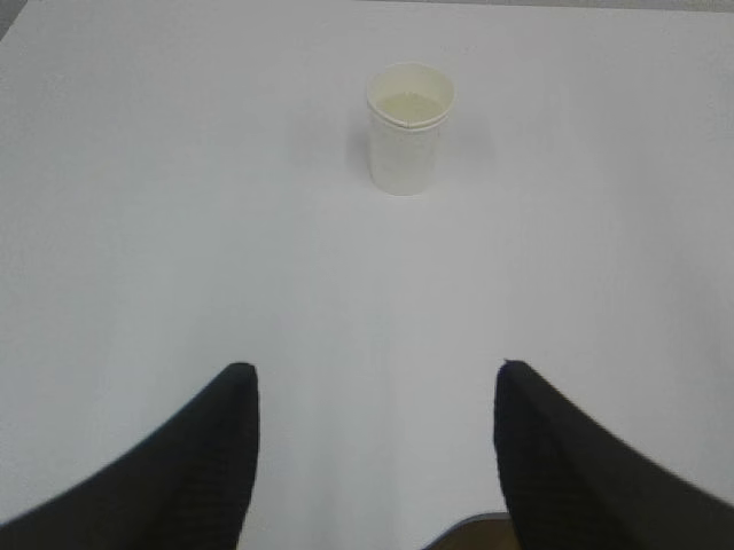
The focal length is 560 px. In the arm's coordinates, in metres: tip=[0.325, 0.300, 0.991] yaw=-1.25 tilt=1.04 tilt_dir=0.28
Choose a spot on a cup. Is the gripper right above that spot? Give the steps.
Cup: pixel (410, 127)
Spot straight below the gripper: below the picture
Gap right in the picture ≈ 0.036 m
Gap up in the picture ≈ 0.274 m
Picture right, in the arm's axes = (cos(yaw), sin(yaw)) = (cos(-1.25), sin(-1.25)) = (0.315, -0.949)
Picture up, in the arm's axes = (-sin(yaw), cos(yaw)) = (0.949, 0.315)
Move = gap right × picture right + gap up × picture up = 0.036 × (0.315, -0.949) + 0.274 × (0.949, 0.315) = (0.271, 0.052) m
Goal = tip + move = (0.325, 0.300) + (0.271, 0.052) = (0.596, 0.352) m
Length of the move = √(0.271² + 0.052²) = 0.276 m
Lined up (within 0.02 m)? 0.276 ≥ 0.02, so no
